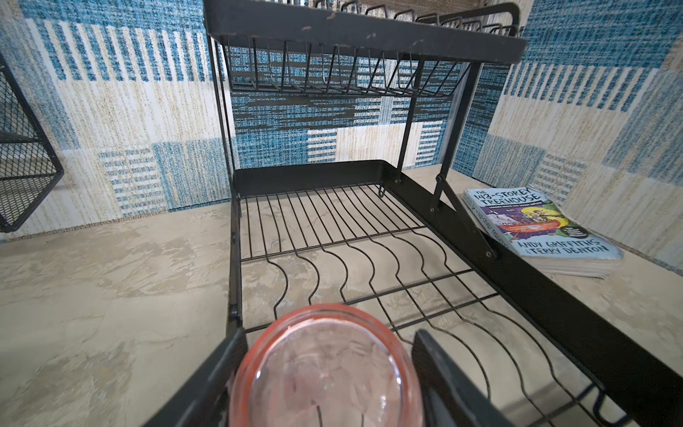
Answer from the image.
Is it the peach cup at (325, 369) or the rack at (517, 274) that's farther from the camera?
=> the rack
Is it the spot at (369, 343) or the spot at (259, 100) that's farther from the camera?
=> the spot at (259, 100)
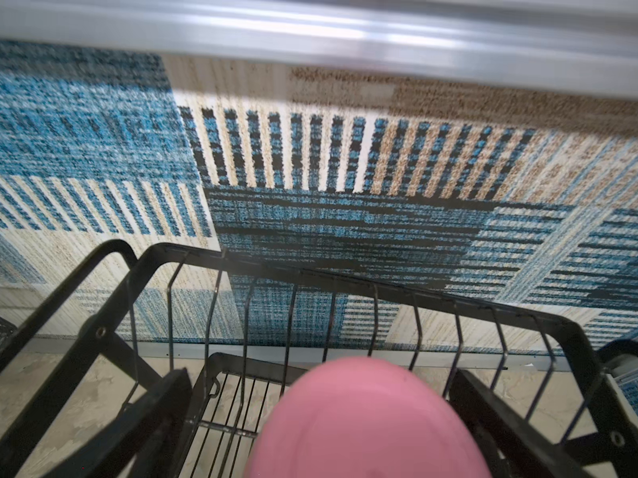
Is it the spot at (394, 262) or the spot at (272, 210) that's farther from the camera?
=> the spot at (394, 262)
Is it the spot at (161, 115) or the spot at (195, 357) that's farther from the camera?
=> the spot at (195, 357)
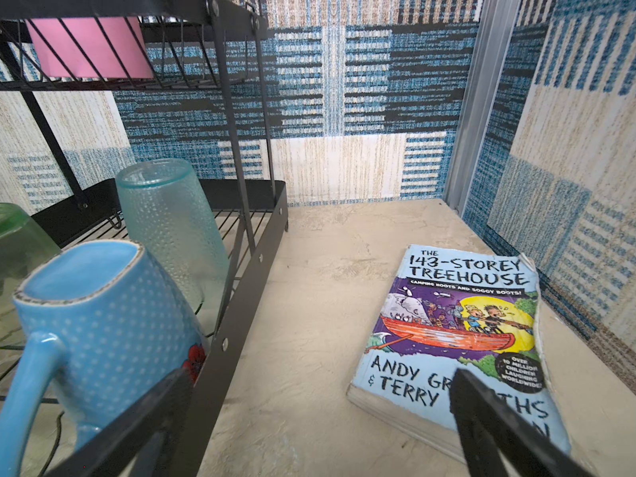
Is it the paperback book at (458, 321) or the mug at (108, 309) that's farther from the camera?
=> the paperback book
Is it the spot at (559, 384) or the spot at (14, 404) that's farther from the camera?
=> the spot at (559, 384)
